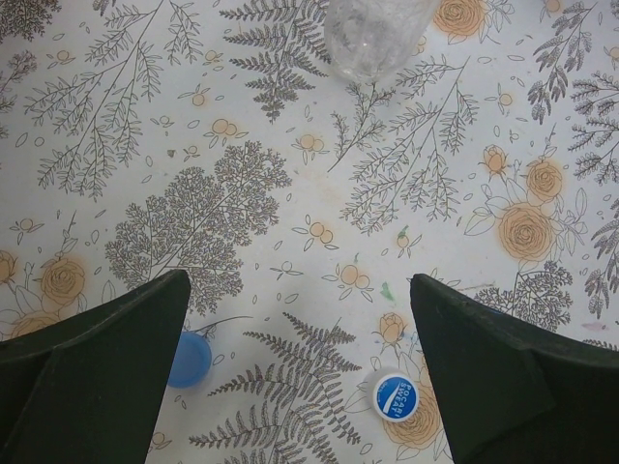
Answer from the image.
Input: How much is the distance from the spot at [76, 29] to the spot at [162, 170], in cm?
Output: 11.8 cm
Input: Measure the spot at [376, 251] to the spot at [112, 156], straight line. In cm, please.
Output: 18.6 cm
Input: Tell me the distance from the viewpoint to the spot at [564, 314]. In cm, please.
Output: 25.7 cm
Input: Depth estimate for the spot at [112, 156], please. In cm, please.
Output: 24.9 cm
